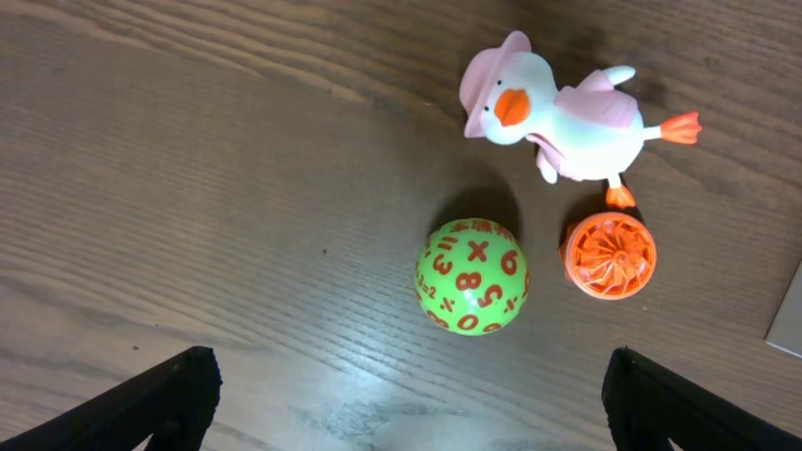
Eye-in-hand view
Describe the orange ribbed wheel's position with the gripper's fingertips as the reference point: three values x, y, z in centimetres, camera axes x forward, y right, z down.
(14.1, 12.0, -1.8)
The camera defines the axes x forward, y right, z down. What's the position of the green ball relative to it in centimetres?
(20.6, 3.4, 2.2)
